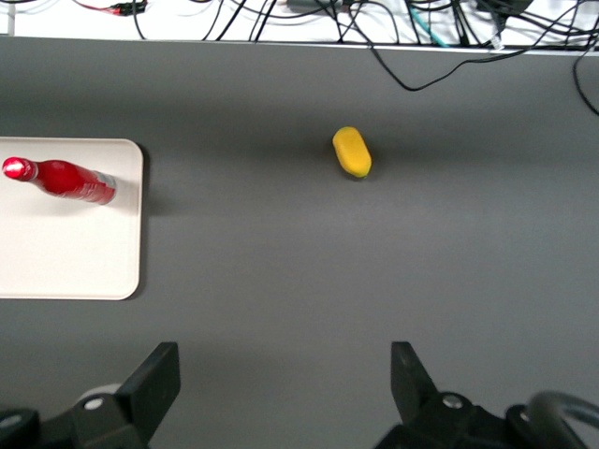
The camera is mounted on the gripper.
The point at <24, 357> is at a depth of 59 cm.
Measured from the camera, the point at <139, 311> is 60 cm away.
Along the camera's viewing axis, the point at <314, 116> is 62 cm out.
